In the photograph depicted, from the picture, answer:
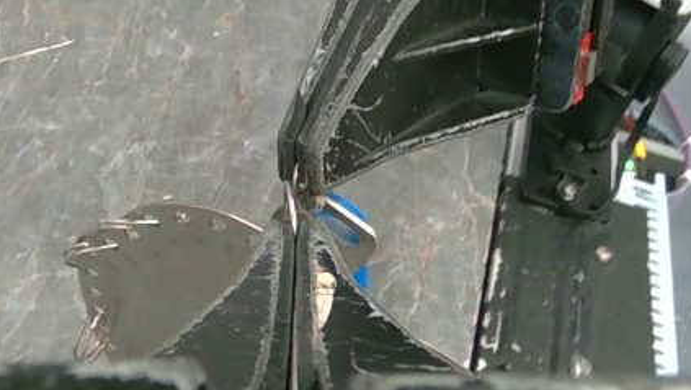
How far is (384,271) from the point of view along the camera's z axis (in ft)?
1.588

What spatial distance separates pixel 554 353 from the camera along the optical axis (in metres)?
0.466

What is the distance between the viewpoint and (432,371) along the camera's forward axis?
0.237 ft

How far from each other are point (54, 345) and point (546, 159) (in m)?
0.382

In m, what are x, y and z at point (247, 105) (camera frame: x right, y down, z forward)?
(-0.080, -0.073, 0.563)

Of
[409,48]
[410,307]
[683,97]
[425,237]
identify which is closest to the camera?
[409,48]

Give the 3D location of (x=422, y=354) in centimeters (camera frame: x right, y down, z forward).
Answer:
(0.9, 1.8, 8.4)

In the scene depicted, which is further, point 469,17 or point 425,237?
point 425,237

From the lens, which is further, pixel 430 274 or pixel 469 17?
pixel 430 274

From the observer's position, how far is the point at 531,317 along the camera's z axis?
1.581 ft

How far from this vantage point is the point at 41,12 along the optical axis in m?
0.587

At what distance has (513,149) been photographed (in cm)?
58.7

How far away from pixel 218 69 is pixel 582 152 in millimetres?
305

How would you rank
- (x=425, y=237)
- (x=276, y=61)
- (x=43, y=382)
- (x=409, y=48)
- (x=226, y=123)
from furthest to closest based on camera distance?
(x=276, y=61), (x=226, y=123), (x=425, y=237), (x=409, y=48), (x=43, y=382)

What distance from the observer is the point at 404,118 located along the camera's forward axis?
0.175 metres

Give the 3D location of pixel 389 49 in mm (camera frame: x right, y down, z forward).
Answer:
(10, -34, 161)

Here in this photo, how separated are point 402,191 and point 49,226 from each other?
250 millimetres

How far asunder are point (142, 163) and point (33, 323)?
0.458ft

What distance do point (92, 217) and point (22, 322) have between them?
0.084 metres

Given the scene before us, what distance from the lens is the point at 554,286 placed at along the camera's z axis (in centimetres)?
50.1

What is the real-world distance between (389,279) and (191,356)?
1.322 feet

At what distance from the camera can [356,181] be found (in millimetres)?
530

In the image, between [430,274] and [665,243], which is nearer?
[430,274]
